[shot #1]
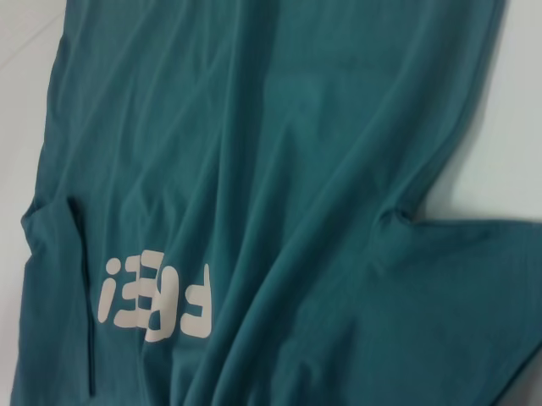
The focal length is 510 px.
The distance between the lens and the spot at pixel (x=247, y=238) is 289 millimetres.
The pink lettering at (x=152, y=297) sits 360 millimetres from the camera.
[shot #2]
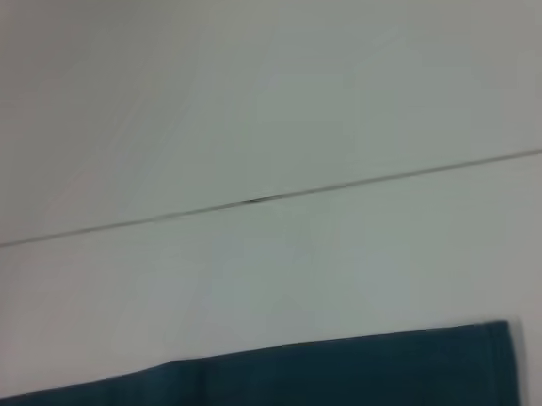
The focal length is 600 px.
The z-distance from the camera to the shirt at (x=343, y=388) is 301 millimetres.
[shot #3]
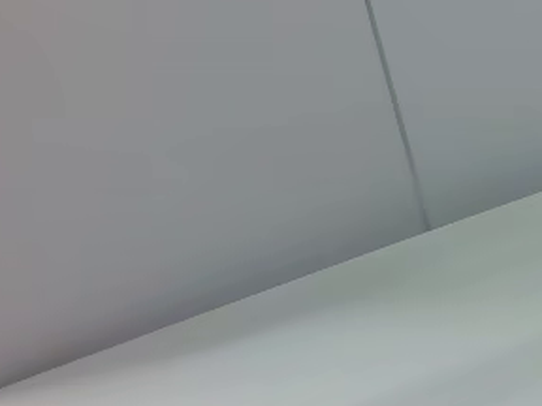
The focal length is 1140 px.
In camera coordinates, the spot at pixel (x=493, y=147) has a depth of 902 millimetres.
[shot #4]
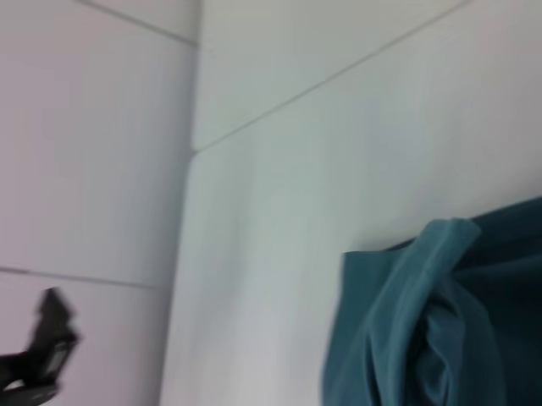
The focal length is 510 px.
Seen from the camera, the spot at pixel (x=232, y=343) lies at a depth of 565 millimetres.
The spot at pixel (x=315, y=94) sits 516 millimetres from the camera.
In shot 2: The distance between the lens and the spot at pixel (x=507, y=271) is 299 millimetres.
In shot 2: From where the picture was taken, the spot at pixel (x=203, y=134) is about 480 millimetres away.
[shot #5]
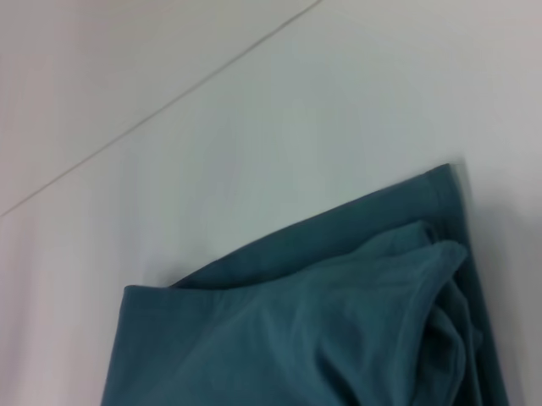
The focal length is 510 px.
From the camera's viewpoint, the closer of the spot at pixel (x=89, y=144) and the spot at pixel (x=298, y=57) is the spot at pixel (x=298, y=57).
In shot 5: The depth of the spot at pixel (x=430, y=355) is 225 millimetres.
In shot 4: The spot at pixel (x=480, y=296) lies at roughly 304 millimetres from the camera.
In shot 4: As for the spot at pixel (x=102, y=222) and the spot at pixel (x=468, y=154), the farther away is the spot at pixel (x=102, y=222).
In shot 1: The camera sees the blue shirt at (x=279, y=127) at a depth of 296 millimetres.
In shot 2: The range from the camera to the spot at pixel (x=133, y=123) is 534 millimetres.
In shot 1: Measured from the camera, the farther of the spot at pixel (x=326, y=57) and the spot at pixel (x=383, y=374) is the spot at pixel (x=326, y=57).
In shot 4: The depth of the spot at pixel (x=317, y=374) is 441 millimetres.
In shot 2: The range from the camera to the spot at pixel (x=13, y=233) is 512 millimetres.
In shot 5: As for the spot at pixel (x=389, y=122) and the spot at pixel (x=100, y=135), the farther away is the spot at pixel (x=100, y=135).
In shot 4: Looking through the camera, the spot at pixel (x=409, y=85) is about 408 millimetres away.
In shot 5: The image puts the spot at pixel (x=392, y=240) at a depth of 256 millimetres.
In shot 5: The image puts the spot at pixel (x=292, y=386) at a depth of 270 millimetres.
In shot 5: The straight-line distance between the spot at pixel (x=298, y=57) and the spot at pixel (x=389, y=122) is 97 millimetres.
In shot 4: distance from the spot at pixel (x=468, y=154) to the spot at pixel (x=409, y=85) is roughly 88 millimetres
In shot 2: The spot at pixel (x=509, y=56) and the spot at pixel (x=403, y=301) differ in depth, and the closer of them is the spot at pixel (x=403, y=301).
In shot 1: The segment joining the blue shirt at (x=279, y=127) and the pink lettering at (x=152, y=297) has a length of 154 millimetres.
